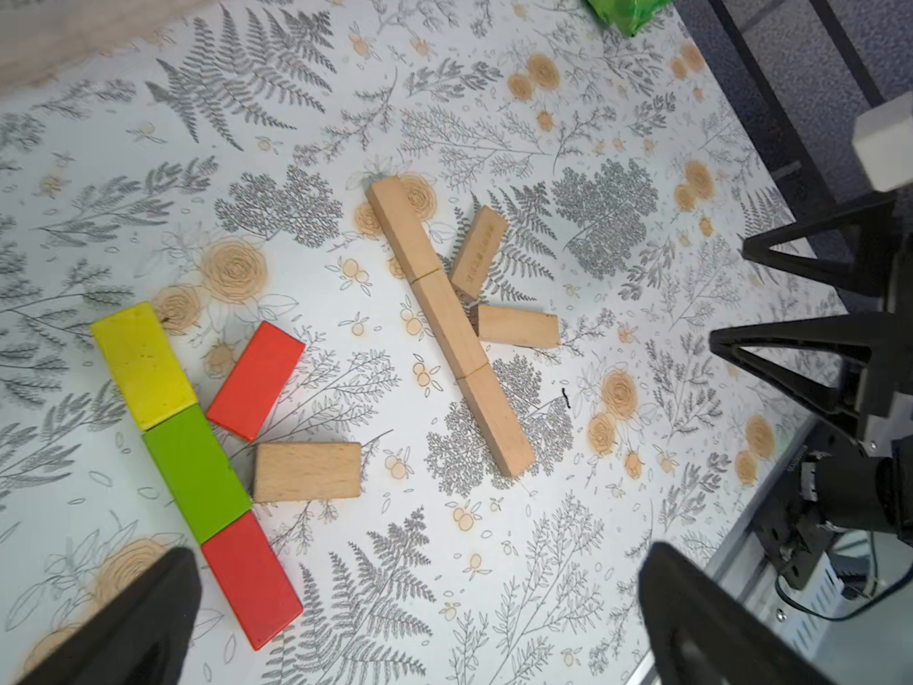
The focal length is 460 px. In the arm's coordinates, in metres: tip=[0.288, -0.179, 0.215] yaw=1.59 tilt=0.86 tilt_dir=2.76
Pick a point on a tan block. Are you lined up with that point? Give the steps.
Tan block: pixel (300, 472)
Going straight down, the gripper lands at: (280, 503)
Offset right in the image ~ 0.009 m
Offset up in the image ~ 0.014 m
Image right, in the arm's axes = (cos(yaw), sin(yaw)) = (cos(1.59), sin(1.59)) = (-0.019, 1.000)
Image up, in the arm's axes = (-sin(yaw), cos(yaw)) = (-1.000, -0.019)
Move = offset right * image right + offset up * image up = 0.009 * (-0.019, 1.000) + 0.014 * (-1.000, -0.019) = (-0.014, 0.009) m
Target = tip + move = (0.288, -0.179) + (-0.014, 0.009) = (0.274, -0.170) m
Distance to move = sqrt((-0.014)**2 + 0.009**2) = 0.017 m
Lined up (within 0.02 m)? 0.017 < 0.02, so yes
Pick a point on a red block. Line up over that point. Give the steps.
Red block: pixel (251, 576)
Going straight down, the gripper lands at: (280, 503)
Offset right in the image ~ -0.013 m
Offset up in the image ~ -0.033 m
Image right, in the arm's axes = (cos(yaw), sin(yaw)) = (cos(1.59), sin(1.59)) = (-0.019, 1.000)
Image up, in the arm's axes = (-sin(yaw), cos(yaw)) = (-1.000, -0.019)
Move = offset right * image right + offset up * image up = -0.013 * (-0.019, 1.000) + (-0.033) * (-1.000, -0.019) = (0.033, -0.012) m
Target = tip + move = (0.288, -0.179) + (0.033, -0.012) = (0.321, -0.191) m
Distance to move = sqrt(0.033**2 + (-0.012)**2) = 0.035 m
Lined up before moving (within 0.02 m)? 0.035 >= 0.02, so no
